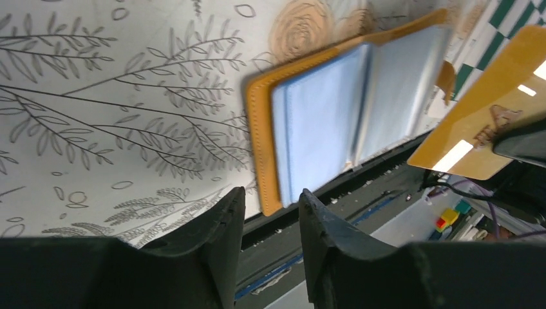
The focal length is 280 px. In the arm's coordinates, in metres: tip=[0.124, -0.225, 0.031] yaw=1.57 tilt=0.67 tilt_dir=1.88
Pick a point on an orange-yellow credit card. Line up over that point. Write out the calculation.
Orange-yellow credit card: pixel (501, 104)
Spot straight below the gripper: (247, 169)
Error right in the picture ≈ 0.095 m
Error up in the picture ≈ 0.046 m
Picture right, in the arm's axes = (cos(yaw), sin(yaw)) = (cos(1.57), sin(1.57)) = (0.001, 1.000)
Picture up, in the arm's axes = (-sin(yaw), cos(yaw)) = (-1.000, 0.001)
Move = error right × picture right + error up × picture up = 0.095 × (0.001, 1.000) + 0.046 × (-1.000, 0.001) = (-0.046, 0.095) m
Target = tip + move = (0.124, -0.225) + (-0.046, 0.095) = (0.078, -0.130) m
Distance to move = √((-0.046)² + 0.095²) = 0.106 m
Lined up before moving (within 0.02 m)? 0.106 ≥ 0.02, so no
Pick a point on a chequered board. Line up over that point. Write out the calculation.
Chequered board: pixel (518, 13)
Spot straight below the gripper: (247, 169)
Error right in the picture ≈ 0.323 m
Error up in the picture ≈ 0.047 m
Picture right, in the arm's axes = (cos(yaw), sin(yaw)) = (cos(1.57), sin(1.57)) = (0.001, 1.000)
Picture up, in the arm's axes = (-sin(yaw), cos(yaw)) = (-1.000, 0.001)
Move = error right × picture right + error up × picture up = 0.323 × (0.001, 1.000) + 0.047 × (-1.000, 0.001) = (-0.047, 0.323) m
Target = tip + move = (0.124, -0.225) + (-0.047, 0.323) = (0.077, 0.098) m
Distance to move = √((-0.047)² + 0.323²) = 0.326 m
Lined up before moving (within 0.02 m)? 0.326 ≥ 0.02, so no
